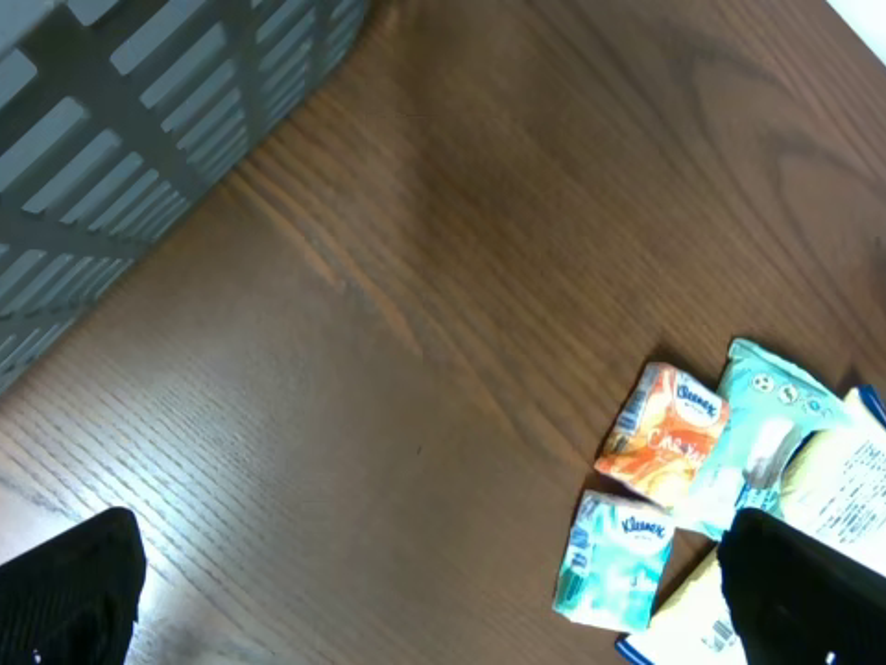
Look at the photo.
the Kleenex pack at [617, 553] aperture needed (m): 0.055
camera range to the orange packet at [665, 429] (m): 0.341
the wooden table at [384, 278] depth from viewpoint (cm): 34.1
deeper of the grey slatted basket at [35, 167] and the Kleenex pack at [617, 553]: Kleenex pack
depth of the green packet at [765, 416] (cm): 35.5
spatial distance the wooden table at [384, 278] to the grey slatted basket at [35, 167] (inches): 8.5
